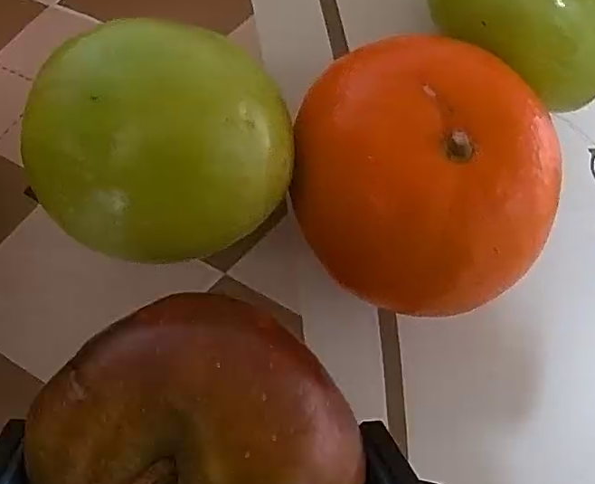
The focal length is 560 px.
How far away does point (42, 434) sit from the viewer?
8.3cm

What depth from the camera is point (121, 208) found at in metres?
0.099

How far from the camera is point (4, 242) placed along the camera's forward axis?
0.140m

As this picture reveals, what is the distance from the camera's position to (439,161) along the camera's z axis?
10.3 centimetres

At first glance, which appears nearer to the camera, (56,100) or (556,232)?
(56,100)

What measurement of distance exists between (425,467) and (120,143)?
0.369 feet

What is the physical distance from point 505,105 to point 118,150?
0.076 m

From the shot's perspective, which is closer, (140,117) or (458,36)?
(140,117)

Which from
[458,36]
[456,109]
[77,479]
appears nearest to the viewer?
[77,479]

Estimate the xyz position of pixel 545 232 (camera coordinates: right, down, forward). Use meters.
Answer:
(0.054, -0.003, 0.112)

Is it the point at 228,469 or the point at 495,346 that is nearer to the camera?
the point at 228,469

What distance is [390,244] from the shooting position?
0.349 ft

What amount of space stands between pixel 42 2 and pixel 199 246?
10.6 centimetres

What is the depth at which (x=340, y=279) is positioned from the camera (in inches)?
4.74

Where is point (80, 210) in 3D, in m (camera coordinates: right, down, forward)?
(-0.041, -0.006, 0.101)

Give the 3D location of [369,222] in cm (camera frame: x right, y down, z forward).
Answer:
(1.4, -0.4, 10.7)

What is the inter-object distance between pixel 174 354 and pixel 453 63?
3.16 inches

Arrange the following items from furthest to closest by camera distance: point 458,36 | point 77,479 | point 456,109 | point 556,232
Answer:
point 556,232, point 458,36, point 456,109, point 77,479

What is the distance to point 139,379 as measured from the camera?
0.269 feet

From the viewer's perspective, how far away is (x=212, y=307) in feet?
0.306

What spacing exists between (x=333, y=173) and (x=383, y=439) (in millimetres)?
53

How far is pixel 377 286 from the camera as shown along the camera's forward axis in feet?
0.371

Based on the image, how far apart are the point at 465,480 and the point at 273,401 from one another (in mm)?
87
